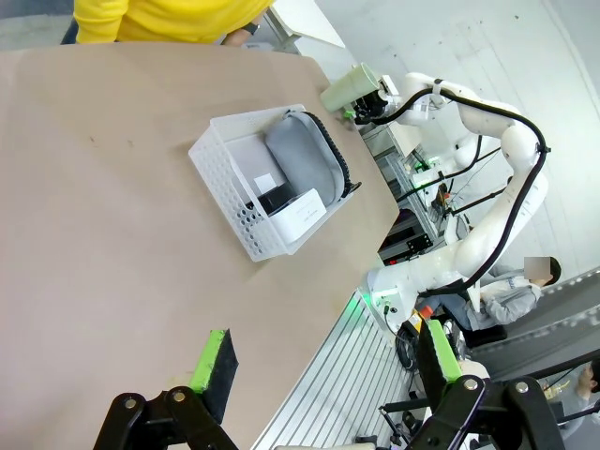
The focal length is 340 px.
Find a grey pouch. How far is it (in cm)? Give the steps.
Pixel: (298, 141)
Endpoints: (283, 117), (336, 201)
Apparent size = sqrt((336 - 283)**2 + (201 - 117)**2) = 99 px
True size ~ 18.2 cm
Depth = focal length * true size / apparent size = 340 * 18.2 / 99 = 62.5 cm
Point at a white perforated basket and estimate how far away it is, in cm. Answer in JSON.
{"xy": [213, 159], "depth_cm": 45.3}
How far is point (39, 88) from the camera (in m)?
0.303
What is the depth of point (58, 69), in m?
0.330
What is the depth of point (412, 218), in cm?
216.6
